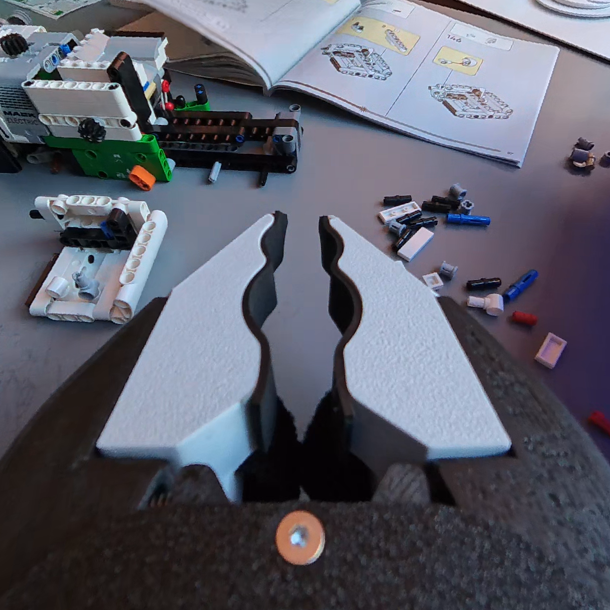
<question>If you measured from the camera, how much farther would the spot at column 100, row 123 be than the spot at column 603, row 442 (m)?</question>
<answer>~0.049 m</answer>
<question>Camera-to-spot at column 443, row 471 range (m)?</question>
<answer>~0.064 m</answer>
<question>Looking at this photo, is the spot at column 566, row 426 or the spot at column 161, row 273 farther from where the picture was taken?</question>
<answer>the spot at column 161, row 273</answer>
<question>Along the viewing direction, how far away is the spot at column 71, row 49 (m)?</question>
<answer>~0.237 m</answer>
<question>Give me the depth of the spot at column 303, row 104. Measure in m.</question>
<answer>~0.294 m</answer>
